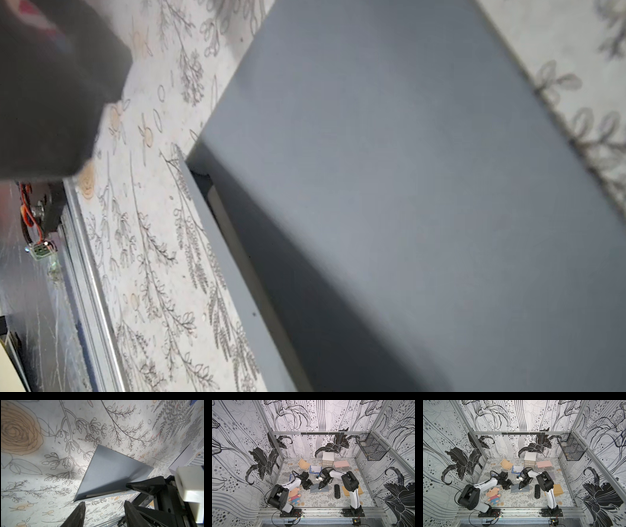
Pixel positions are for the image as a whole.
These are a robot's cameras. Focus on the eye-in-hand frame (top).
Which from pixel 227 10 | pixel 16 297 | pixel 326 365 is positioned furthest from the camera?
pixel 16 297

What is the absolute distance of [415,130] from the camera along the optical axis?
0.300 ft

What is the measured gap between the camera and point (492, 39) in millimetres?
80

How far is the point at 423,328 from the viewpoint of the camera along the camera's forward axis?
9.2cm

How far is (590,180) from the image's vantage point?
0.069m

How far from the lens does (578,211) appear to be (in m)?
0.070

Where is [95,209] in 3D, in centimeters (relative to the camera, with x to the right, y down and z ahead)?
(-13.9, 0.9, 25.1)

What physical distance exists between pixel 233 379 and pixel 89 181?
17.2 cm

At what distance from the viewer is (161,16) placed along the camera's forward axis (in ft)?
0.559

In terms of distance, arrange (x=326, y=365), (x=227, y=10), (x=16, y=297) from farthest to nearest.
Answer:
(x=16, y=297) → (x=227, y=10) → (x=326, y=365)

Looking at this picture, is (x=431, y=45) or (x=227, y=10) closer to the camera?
(x=431, y=45)

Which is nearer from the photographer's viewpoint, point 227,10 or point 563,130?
point 563,130

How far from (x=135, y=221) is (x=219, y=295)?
0.264 ft

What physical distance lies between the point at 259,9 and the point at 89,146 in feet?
0.245

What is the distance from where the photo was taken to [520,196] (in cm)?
7.7

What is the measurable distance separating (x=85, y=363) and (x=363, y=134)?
304mm

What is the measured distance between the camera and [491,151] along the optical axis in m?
0.080

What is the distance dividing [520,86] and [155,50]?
148 millimetres

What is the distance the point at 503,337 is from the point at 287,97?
8.1 centimetres

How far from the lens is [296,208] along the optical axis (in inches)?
4.71

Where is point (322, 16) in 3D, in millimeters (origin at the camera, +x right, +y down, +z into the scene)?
(2, -42, 109)

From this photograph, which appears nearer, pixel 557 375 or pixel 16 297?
pixel 557 375

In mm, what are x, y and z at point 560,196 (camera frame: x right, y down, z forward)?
(43, 1, 72)
